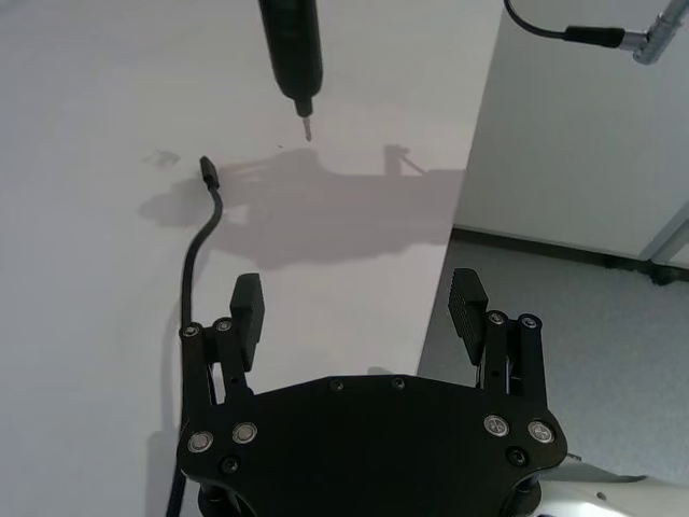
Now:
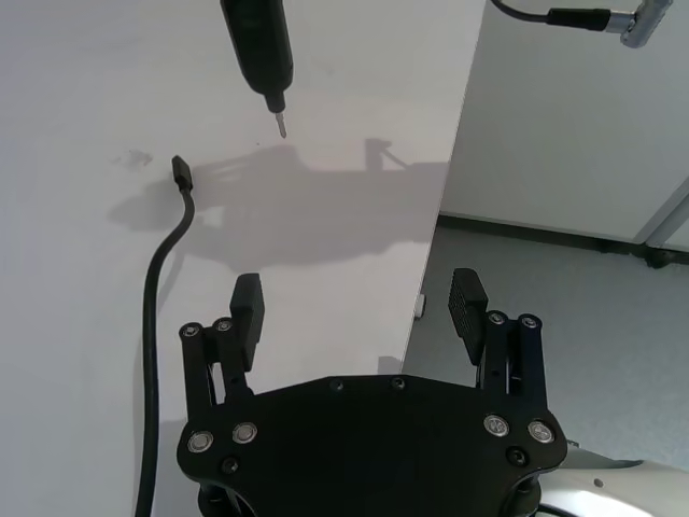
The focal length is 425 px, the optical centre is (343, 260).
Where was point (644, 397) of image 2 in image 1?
[647, 414]
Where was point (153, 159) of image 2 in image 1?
[181, 159]
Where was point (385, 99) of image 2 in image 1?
[403, 109]
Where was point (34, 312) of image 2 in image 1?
[68, 299]
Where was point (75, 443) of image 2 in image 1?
[107, 422]
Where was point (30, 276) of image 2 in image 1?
[64, 265]
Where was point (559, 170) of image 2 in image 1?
[567, 185]
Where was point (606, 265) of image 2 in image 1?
[612, 280]
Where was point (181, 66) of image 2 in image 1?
[207, 71]
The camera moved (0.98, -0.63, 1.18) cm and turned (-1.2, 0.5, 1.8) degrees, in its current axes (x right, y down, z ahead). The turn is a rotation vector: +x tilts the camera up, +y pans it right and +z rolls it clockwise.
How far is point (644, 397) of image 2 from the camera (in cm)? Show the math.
Same point in image 1: (647, 414)
Lens distortion: small
With the camera's turn undone = (647, 414) rotated by (1.2, -0.5, -1.8) degrees = (644, 394)
Shift in y = 394 − 397 = -3 px, too small to triangulate
Depth by eye ≈ 100.5 cm
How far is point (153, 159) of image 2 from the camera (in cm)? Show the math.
Same point in image 1: (181, 159)
Lens distortion: small
With the camera's turn undone = (181, 159) rotated by (1.2, -0.5, -1.8) degrees = (173, 154)
Shift in x = 173 − 153 = 20 px
Pixels from centre = 173 − 343 = -170 px
Depth = (focal length × move right − pixels from centre × move ahead) / shift = (425 × 0.98 − (-170) × 1.18) / 20 = (416.5 − (-200.6)) / 20 = 617.1 / 20 = 30.9 cm
